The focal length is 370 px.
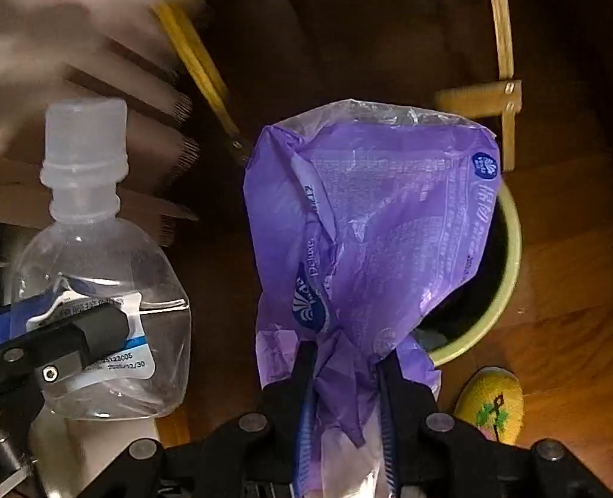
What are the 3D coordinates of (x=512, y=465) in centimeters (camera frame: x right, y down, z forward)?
(4.5, 4.9, 6.2)

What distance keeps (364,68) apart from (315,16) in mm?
214

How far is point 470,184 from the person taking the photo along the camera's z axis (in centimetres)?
11.8

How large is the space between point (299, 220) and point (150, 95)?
0.649 metres

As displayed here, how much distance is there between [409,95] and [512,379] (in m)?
0.515

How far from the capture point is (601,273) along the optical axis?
1.398ft

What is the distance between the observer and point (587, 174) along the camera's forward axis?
45.0 cm

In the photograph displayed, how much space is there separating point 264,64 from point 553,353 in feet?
2.641

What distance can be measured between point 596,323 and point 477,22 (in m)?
0.610

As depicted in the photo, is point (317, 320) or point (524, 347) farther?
point (524, 347)

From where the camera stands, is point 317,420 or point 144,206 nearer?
point 317,420

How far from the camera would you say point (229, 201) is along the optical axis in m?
0.715

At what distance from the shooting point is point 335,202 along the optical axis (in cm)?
12.0

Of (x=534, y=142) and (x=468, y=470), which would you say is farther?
(x=534, y=142)

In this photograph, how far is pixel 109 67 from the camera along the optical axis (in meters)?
0.514

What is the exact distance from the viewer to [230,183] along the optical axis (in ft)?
2.359

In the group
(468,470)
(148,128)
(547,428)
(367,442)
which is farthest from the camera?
(148,128)

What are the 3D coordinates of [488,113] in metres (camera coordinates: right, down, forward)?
(0.231, -0.180, 0.409)

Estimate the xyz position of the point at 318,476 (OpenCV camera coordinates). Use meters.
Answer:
(0.002, 0.077, 0.107)

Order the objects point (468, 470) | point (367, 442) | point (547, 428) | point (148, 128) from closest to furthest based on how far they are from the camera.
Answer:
point (468, 470)
point (367, 442)
point (547, 428)
point (148, 128)

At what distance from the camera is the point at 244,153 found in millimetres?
525

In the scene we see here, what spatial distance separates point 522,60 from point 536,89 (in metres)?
0.068

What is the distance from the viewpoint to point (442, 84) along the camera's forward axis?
59.0 cm
